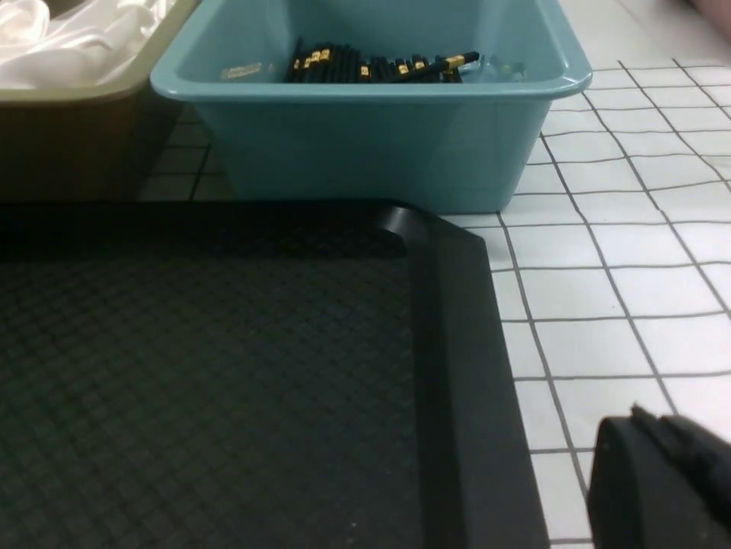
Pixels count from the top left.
If I'm looking through this camera, how far away is pixel (x=319, y=273) in cm? Round it. Answer in JSON.
Answer: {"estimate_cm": 37}
If I'm looking through this camera, how far away is pixel (x=413, y=289) in cm? Round it. Answer in JSON.
Answer: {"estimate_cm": 36}
If I'm looking through this camera, how far away is pixel (x=685, y=164) in cm? Round it. Answer in JSON.
Answer: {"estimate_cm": 45}
If I'm looking through this camera, how far away is pixel (x=311, y=398) in cm? Round it. Answer in JSON.
Answer: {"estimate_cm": 30}
If I'm looking through this camera, how far away is pixel (x=620, y=397) in cm? Round it. Answer in JSON.
Answer: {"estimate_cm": 30}
If I'm looking through this camera, how far away is pixel (x=375, y=448) in cm? Round it. Answer in JSON.
Answer: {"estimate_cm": 28}
